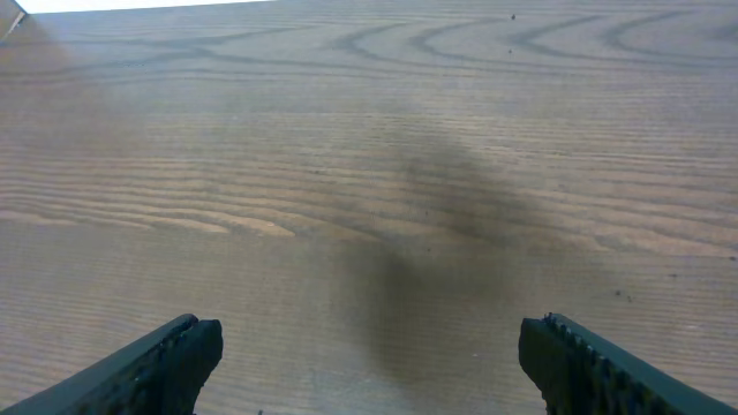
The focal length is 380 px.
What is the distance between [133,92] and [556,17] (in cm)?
50.4

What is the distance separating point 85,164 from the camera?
15.51 inches

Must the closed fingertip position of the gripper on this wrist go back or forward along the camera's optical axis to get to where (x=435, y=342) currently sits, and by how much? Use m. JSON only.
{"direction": "forward", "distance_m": 0.167}

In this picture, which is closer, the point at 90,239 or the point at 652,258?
the point at 652,258

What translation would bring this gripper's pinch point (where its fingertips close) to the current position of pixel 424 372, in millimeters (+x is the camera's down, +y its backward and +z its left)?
(78, -158, -37)

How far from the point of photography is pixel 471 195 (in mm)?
320

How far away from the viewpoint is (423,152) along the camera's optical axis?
13.75 inches

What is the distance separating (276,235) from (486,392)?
20.0cm

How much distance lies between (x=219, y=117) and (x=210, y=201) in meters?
0.110

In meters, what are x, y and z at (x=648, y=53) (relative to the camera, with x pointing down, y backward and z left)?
(-0.158, -0.379, -0.283)

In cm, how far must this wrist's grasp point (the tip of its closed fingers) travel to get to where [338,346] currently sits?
18.7

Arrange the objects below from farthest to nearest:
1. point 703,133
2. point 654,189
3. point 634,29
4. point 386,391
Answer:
1. point 634,29
2. point 703,133
3. point 654,189
4. point 386,391

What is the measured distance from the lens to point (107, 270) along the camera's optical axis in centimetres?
32.4

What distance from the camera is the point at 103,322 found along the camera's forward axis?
0.300 metres

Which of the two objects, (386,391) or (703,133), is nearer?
(386,391)

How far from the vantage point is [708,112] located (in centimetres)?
33.2

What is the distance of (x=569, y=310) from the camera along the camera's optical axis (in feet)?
0.861

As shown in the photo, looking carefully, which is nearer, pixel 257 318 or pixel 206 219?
pixel 257 318

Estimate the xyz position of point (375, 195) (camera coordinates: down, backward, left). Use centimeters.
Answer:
(-1.1, -33.1, -0.3)

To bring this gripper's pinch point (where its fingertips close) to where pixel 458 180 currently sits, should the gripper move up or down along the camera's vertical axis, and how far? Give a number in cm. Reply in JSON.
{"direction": "up", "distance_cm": 5.8}

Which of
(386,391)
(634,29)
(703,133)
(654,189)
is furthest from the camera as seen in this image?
(634,29)

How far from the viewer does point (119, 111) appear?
0.432 meters

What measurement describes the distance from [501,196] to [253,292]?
0.218 metres

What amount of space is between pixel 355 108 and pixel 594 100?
23.2 cm

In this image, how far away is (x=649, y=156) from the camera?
31.8 centimetres

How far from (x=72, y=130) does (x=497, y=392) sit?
0.507 metres

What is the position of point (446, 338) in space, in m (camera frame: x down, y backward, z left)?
(0.092, -0.263, -0.053)
